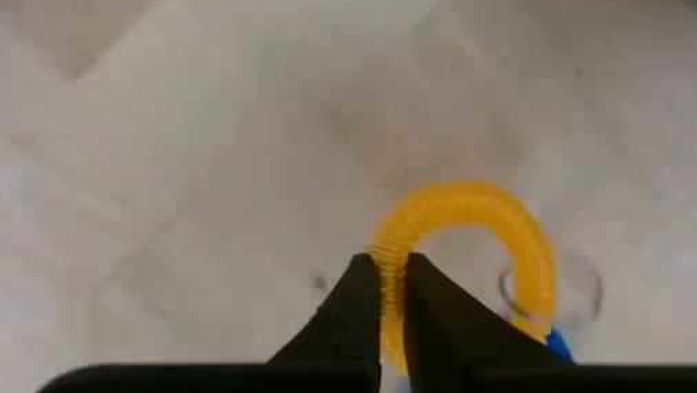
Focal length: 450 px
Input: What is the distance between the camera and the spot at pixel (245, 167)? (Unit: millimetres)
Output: About 129 millimetres
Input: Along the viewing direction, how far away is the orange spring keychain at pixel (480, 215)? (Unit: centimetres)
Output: About 11.9 centimetres
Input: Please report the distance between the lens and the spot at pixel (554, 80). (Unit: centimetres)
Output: About 12.5 centimetres
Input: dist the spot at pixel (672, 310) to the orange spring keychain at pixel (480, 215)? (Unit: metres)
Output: About 0.081 metres
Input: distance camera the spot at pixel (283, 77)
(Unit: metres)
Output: About 0.123 metres
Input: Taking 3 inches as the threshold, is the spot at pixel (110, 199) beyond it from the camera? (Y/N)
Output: Y
